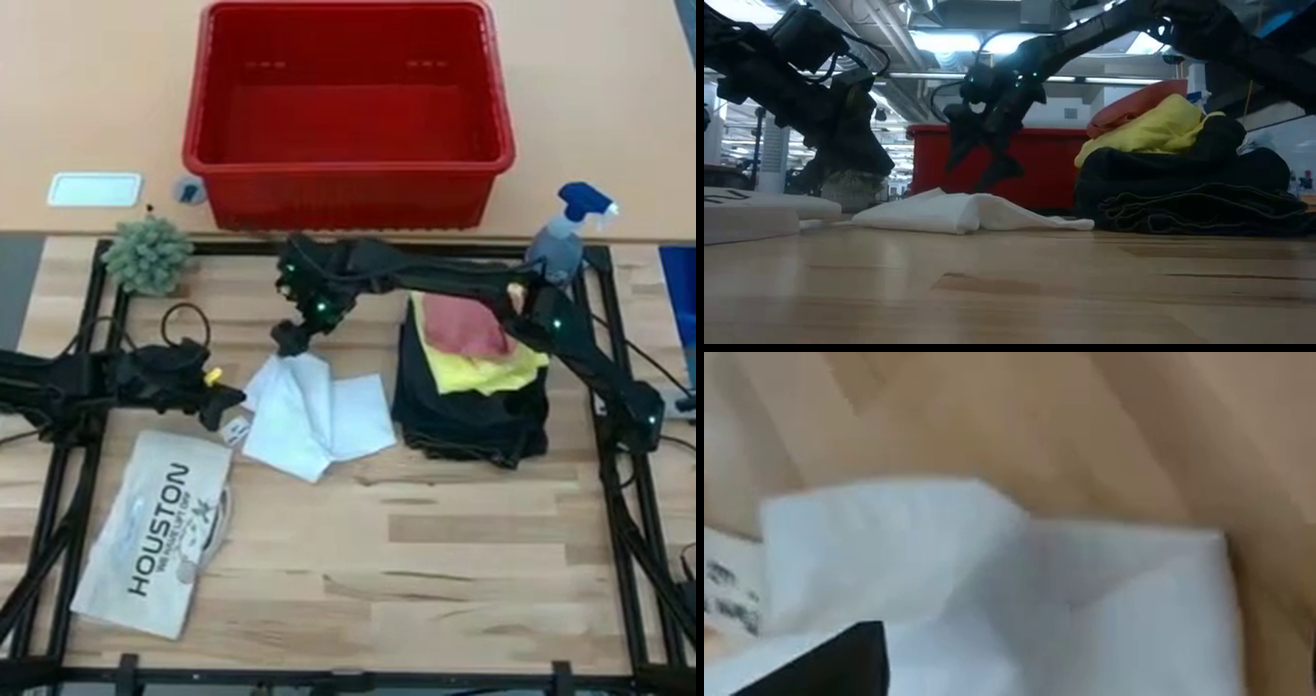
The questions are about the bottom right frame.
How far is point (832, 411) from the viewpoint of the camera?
21.2 cm

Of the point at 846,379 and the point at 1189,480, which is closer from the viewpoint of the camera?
the point at 1189,480

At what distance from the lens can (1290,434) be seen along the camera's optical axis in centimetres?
14.3

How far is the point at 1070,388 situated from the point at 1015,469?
25 millimetres

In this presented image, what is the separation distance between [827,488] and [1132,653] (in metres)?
0.108

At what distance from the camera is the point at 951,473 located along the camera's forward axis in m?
0.189

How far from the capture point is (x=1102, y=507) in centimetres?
16.6

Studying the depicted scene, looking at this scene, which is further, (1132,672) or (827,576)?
(827,576)

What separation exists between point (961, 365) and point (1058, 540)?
0.056 metres

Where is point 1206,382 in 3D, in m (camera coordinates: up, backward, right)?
(0.032, -0.152, 0.045)

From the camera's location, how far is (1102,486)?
0.545ft

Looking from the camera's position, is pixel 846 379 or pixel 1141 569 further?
pixel 846 379

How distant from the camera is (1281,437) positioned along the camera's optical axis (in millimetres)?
144

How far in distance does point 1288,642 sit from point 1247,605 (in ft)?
0.038

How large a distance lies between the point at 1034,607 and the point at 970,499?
0.035 m

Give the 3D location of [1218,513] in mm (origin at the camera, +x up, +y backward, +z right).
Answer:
(2, -151, 48)

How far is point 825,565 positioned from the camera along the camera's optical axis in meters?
0.201

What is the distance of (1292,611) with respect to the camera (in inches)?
5.65

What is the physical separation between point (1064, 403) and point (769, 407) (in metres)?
0.107

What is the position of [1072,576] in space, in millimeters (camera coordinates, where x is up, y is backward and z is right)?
(-13, -166, 16)

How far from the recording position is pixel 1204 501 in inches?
6.02
